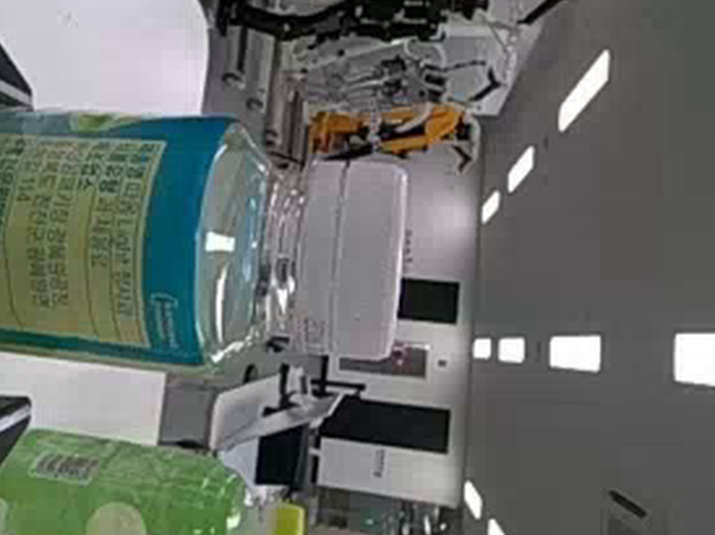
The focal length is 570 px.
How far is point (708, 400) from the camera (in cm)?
299.2
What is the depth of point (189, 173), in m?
0.10
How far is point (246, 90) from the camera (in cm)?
353.6
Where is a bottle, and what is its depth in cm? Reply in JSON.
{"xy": [66, 236], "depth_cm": 10.2}
